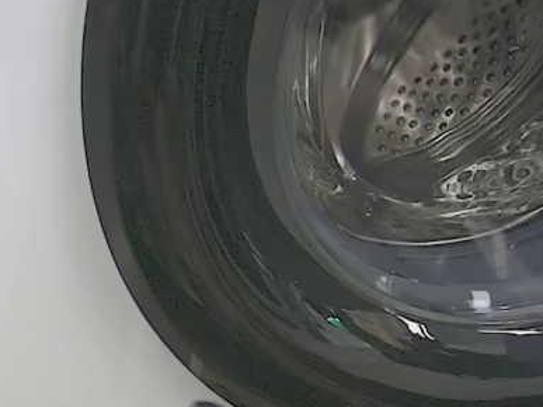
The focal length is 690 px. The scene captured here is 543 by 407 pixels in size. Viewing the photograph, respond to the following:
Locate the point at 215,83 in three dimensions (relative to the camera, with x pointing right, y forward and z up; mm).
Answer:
(-27, 344, 56)

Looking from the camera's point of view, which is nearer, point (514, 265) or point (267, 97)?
point (267, 97)

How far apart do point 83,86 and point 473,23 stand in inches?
8.60

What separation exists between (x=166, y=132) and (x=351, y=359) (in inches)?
6.95

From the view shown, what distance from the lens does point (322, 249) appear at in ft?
1.351

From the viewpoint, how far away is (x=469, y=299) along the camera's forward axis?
1.546 feet

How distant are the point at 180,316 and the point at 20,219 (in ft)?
0.338

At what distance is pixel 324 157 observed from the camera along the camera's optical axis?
43.2 centimetres

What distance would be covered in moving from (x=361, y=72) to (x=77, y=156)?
16.6 centimetres

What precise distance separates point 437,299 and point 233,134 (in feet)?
0.608

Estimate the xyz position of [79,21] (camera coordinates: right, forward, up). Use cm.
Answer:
(-8.8, 32.2, 8.5)

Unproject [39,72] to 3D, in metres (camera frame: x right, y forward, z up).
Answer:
(-0.109, 0.328, 0.064)

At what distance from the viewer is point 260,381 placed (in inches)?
16.14

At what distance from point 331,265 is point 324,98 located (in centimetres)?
9.3

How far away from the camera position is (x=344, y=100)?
42.5 centimetres

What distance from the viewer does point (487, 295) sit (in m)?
0.474

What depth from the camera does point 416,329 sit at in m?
0.437

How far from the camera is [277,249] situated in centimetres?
38.9

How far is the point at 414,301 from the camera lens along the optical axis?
459 mm
